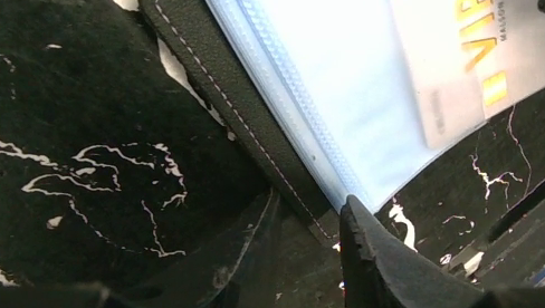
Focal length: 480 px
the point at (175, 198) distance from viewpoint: 135 millimeters.
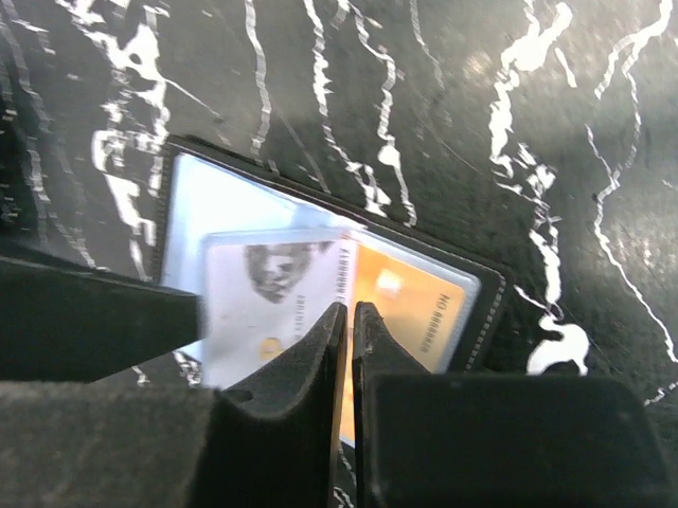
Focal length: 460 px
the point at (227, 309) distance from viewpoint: 203 millimeters.
